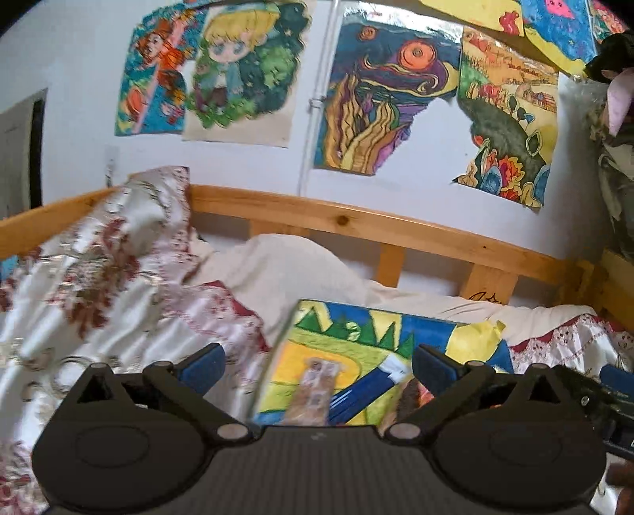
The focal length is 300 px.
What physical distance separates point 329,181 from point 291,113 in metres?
0.164

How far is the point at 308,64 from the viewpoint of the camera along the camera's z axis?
1.582 ft

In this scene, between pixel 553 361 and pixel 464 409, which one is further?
pixel 553 361

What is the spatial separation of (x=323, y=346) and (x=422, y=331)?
165 millimetres

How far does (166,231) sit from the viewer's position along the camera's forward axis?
440 millimetres

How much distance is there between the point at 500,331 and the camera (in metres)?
0.421

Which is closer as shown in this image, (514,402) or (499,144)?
(514,402)

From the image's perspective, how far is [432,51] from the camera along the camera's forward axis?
43.4cm

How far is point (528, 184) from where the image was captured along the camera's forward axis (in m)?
0.503

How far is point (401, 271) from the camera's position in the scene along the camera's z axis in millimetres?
571

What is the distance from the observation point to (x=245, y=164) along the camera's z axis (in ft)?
1.895

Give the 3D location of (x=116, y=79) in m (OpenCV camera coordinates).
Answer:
(-0.554, -0.536, 0.520)

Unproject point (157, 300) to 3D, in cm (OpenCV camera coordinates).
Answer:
(-22.9, 3.5, 37.1)

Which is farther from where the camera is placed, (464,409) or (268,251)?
(268,251)

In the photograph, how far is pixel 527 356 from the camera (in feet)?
1.297

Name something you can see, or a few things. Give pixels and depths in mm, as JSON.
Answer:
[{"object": "blue packet", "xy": [357, 392], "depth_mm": 352}, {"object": "white satin bedspread", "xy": [99, 277], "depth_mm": 282}, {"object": "wooden rail", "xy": [357, 222], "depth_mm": 529}, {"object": "cream pillow", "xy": [285, 269], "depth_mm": 493}]

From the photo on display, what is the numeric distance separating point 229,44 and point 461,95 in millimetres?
504

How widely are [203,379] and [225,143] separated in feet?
1.895
